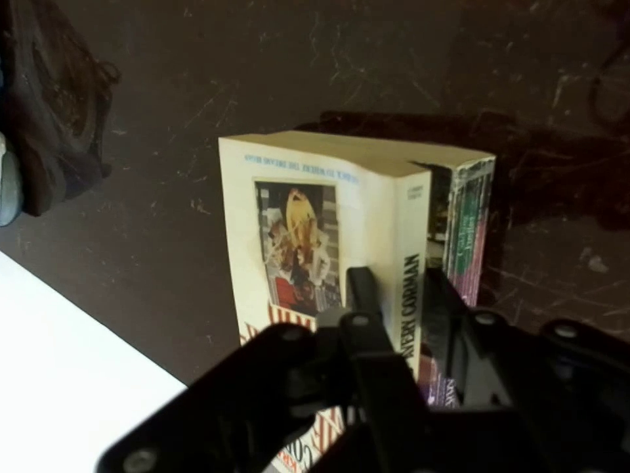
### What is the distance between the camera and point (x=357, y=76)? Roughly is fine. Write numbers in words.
twenty-two centimetres

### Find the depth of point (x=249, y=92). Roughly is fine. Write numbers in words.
twenty-six centimetres

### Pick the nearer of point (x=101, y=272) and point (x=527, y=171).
point (x=527, y=171)

